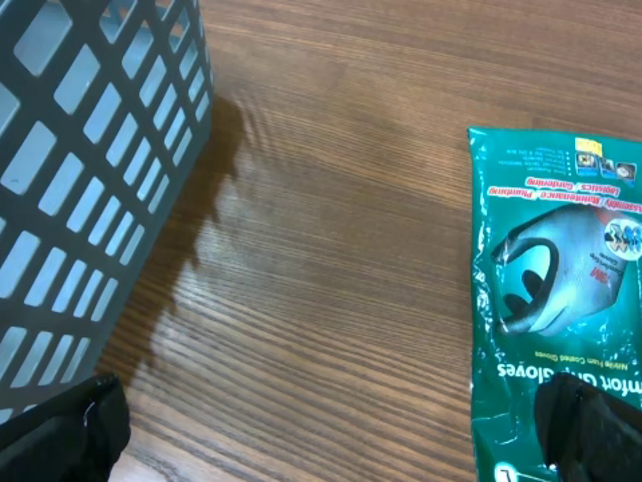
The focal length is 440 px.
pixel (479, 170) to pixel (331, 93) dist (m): 0.140
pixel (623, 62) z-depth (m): 0.372
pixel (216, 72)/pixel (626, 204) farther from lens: pixel (216, 72)
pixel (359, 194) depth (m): 0.337
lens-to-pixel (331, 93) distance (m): 0.369
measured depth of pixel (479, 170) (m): 0.323
